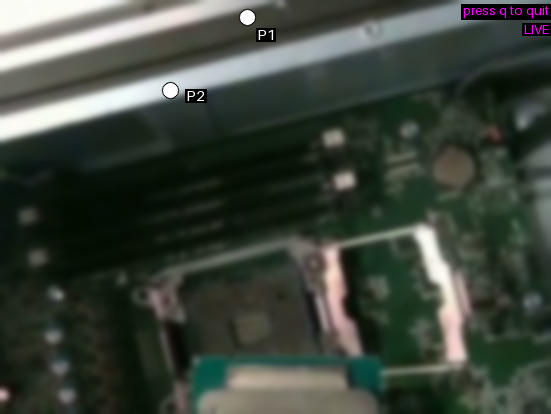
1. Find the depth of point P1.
17.8 cm
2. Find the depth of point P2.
17.8 cm
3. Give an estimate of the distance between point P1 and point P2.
2.9 cm
